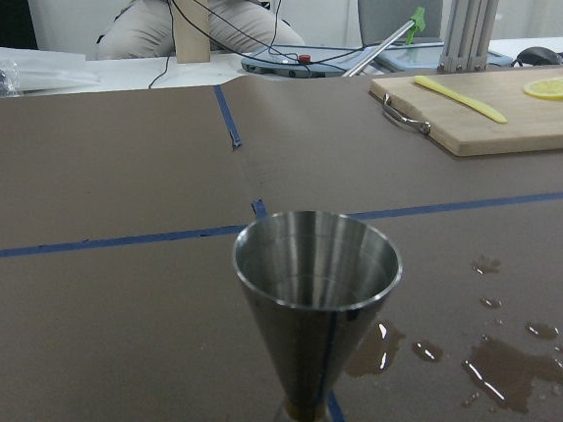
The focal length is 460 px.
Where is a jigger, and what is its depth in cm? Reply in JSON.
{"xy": [317, 272], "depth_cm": 14.9}
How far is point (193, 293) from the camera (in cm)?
28.8
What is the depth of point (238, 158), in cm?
46.4
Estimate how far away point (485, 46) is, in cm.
70.9
